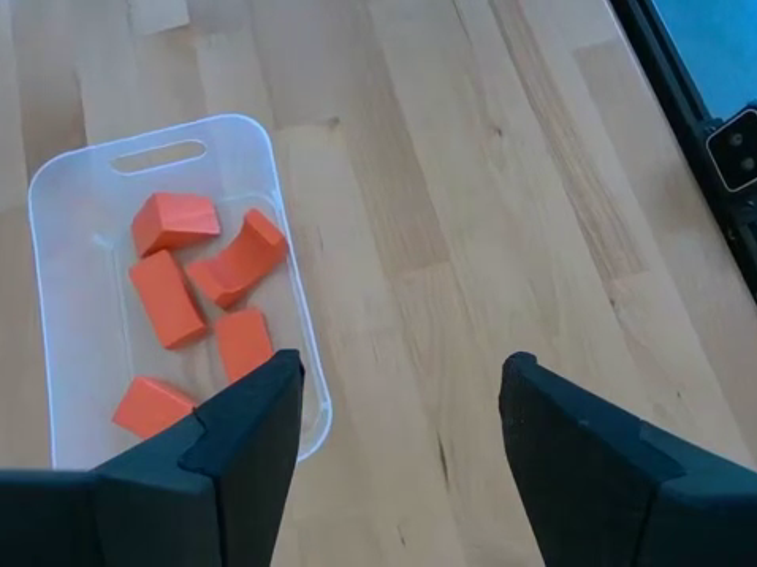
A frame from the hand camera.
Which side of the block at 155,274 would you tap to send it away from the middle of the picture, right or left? right
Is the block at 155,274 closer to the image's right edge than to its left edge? no
